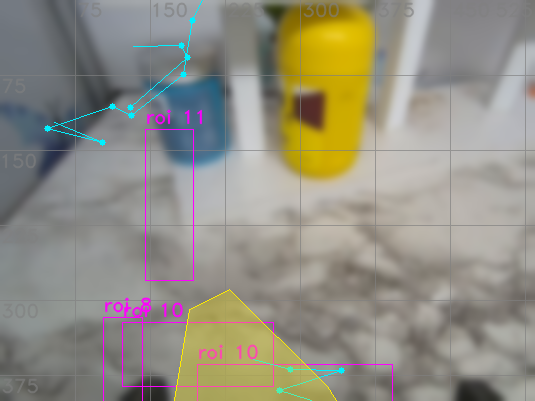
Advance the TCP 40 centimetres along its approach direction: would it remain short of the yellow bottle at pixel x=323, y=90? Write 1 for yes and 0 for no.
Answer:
0
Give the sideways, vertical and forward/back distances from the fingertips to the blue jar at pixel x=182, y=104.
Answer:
Left by 10.1 centimetres / up by 5.3 centimetres / forward by 19.4 centimetres
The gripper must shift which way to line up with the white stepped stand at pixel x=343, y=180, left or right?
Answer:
Right
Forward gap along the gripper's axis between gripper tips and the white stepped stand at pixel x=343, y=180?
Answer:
20.0 centimetres
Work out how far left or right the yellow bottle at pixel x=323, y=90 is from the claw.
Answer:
Right by 0.9 centimetres
